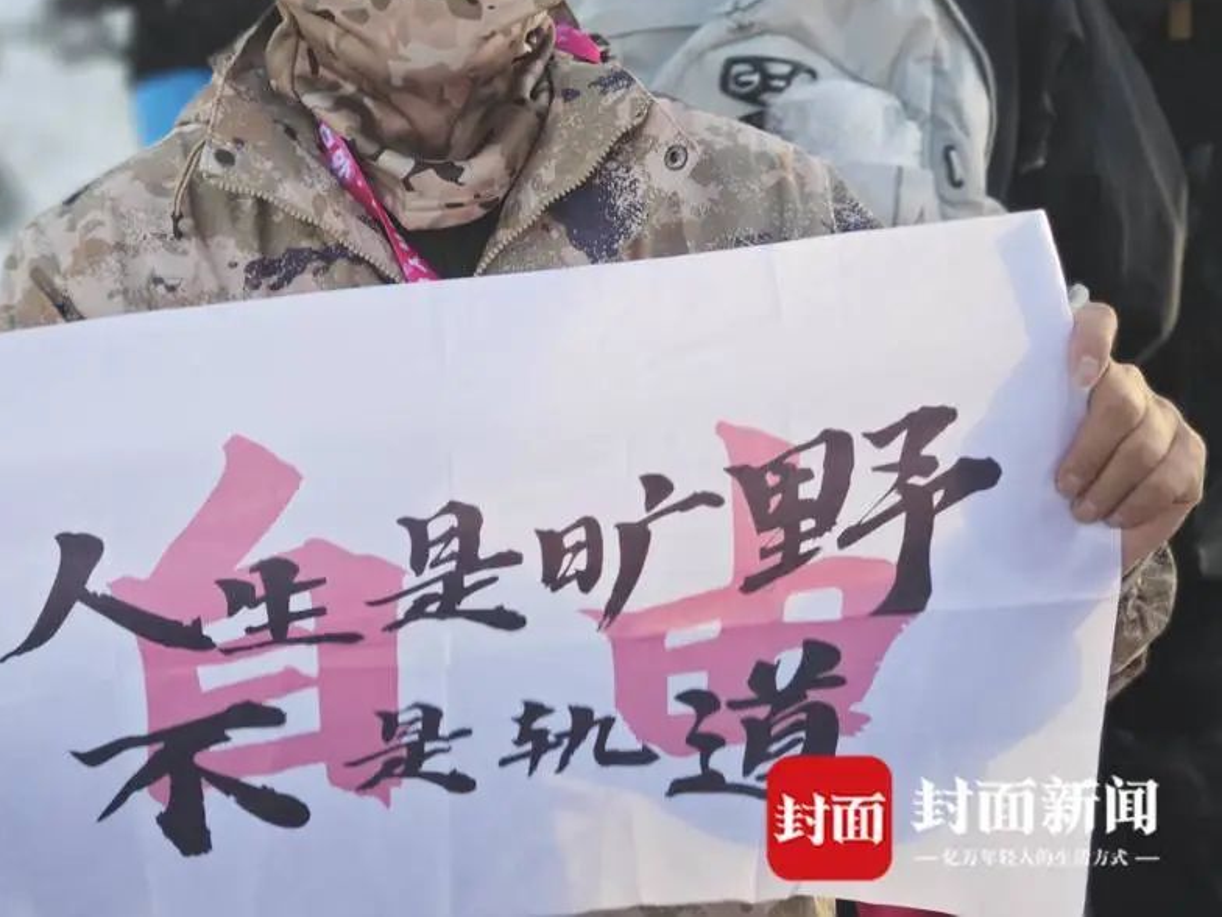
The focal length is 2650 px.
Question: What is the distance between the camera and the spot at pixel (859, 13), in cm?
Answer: 212.4 cm from the camera.

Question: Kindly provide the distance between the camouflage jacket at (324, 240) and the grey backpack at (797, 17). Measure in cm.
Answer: Around 78.3 cm.

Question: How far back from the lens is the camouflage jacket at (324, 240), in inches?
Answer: About 56.6 in from the camera.

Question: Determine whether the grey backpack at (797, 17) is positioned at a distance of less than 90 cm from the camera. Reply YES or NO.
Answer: NO

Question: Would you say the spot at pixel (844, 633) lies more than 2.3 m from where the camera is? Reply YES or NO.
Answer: NO

